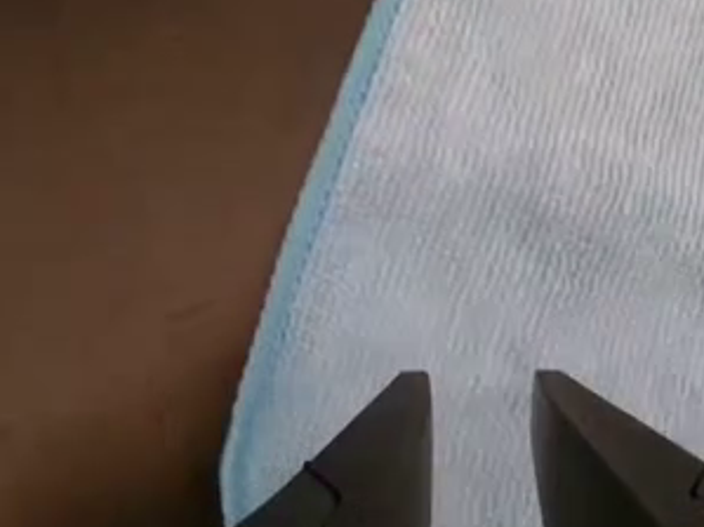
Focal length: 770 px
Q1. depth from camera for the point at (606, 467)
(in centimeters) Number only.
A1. 7.3

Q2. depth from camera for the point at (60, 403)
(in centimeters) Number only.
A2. 13.7

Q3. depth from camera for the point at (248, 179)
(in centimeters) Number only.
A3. 14.6

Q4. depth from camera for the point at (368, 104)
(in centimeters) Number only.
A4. 14.6

